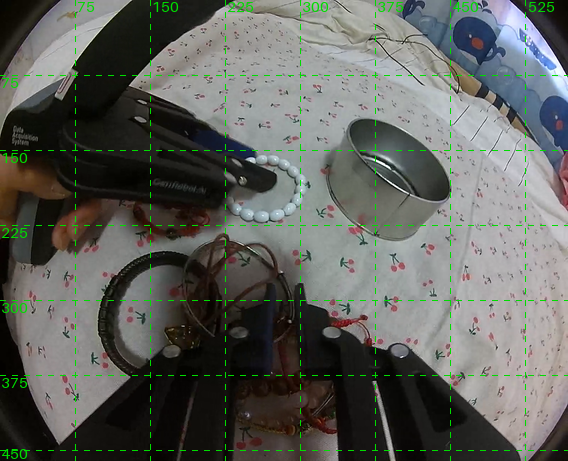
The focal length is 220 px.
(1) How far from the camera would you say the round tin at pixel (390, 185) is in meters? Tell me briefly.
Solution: Around 0.121 meters.
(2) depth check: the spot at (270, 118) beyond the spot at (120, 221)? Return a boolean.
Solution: true
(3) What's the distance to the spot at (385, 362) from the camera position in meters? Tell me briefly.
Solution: 0.061 meters or so.
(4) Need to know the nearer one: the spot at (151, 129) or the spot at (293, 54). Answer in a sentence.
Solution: It's the spot at (151, 129).
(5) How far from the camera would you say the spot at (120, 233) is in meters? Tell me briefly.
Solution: Estimated at 0.124 meters.
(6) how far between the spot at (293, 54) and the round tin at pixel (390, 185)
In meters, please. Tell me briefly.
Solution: Around 0.417 meters.
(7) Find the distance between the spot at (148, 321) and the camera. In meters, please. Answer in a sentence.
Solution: Its depth is about 0.104 meters.
